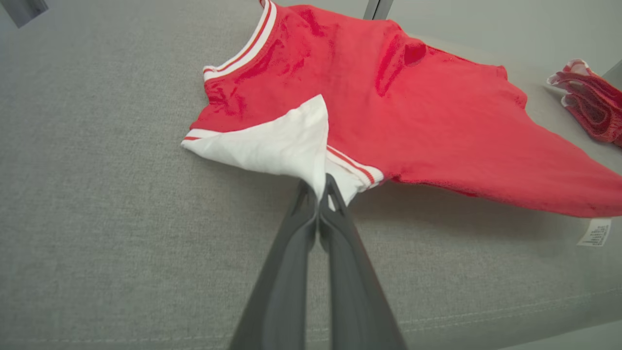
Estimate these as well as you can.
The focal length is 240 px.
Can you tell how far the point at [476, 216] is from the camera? Around 0.225m.
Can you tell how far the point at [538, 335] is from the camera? Around 0.202m.
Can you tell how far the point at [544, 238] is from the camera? Around 0.233m.
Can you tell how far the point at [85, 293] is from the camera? Around 0.142m.
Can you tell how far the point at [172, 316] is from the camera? Around 0.149m.
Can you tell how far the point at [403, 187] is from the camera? Around 0.223m.
